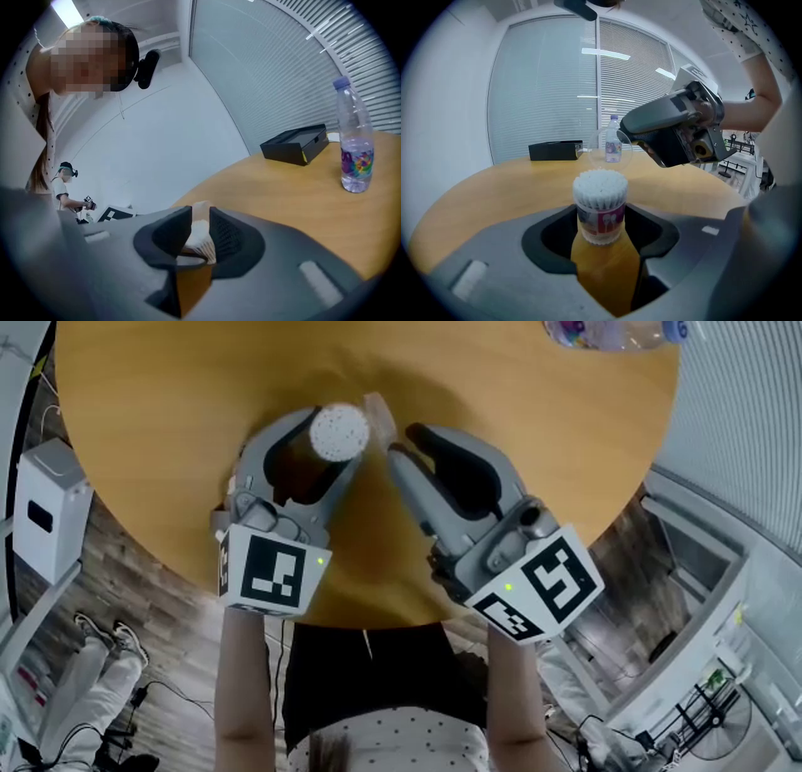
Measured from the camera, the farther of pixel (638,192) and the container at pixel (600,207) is pixel (638,192).
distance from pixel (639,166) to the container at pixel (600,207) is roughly 13.0 inches
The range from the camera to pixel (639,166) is 14.2 inches.
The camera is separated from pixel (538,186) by 8.1 inches.
